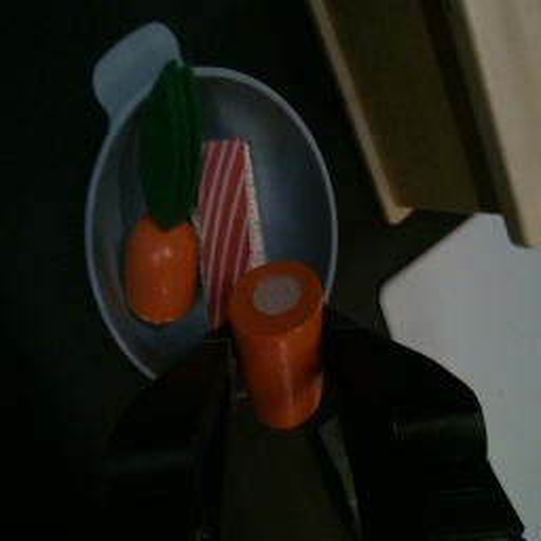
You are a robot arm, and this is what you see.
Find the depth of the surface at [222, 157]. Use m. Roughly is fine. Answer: Estimated at 0.18 m.
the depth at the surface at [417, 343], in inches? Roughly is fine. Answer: Somewhere near 10 in.
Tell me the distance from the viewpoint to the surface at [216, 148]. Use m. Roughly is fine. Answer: Looks like 0.18 m.
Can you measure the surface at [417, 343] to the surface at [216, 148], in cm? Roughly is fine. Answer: I'd say 18 cm.
